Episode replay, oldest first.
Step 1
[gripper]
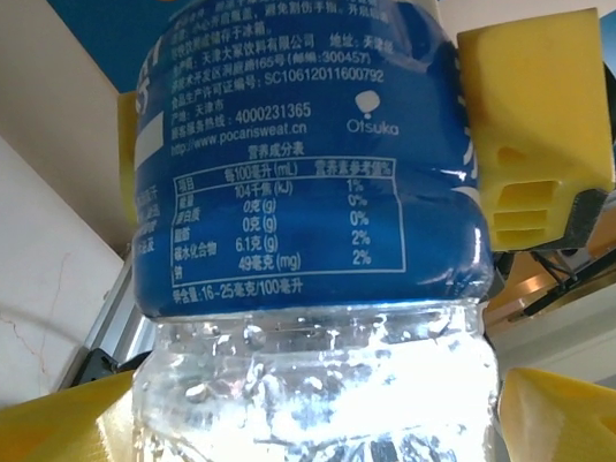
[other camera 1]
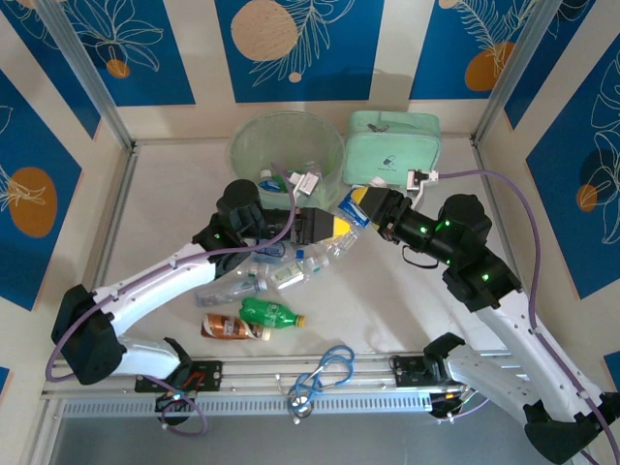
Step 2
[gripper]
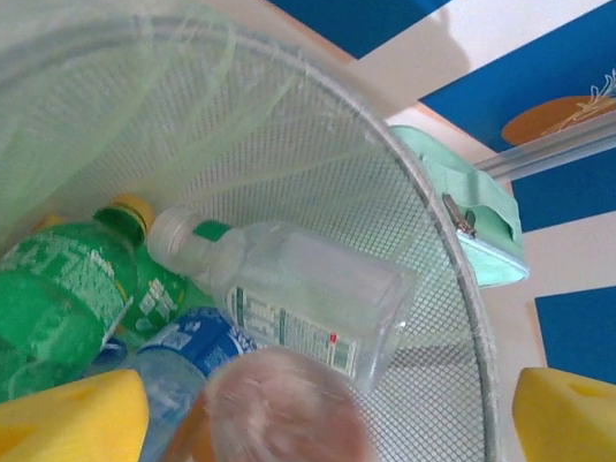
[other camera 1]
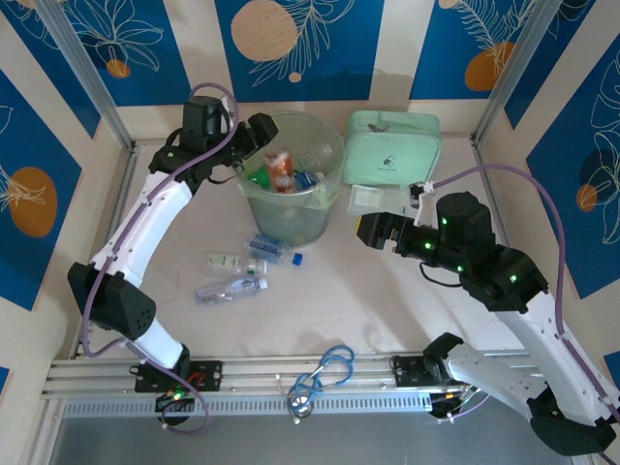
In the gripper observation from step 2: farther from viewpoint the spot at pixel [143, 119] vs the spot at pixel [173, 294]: The spot at pixel [173, 294]
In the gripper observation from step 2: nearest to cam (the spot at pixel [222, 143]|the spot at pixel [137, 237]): The spot at pixel [222, 143]
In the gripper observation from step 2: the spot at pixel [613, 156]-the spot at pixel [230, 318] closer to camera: The spot at pixel [230, 318]
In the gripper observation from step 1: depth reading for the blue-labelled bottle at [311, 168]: 5.8 cm
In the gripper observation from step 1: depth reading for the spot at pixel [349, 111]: 5.9 cm
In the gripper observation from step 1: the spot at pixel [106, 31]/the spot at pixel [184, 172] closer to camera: The spot at pixel [184, 172]
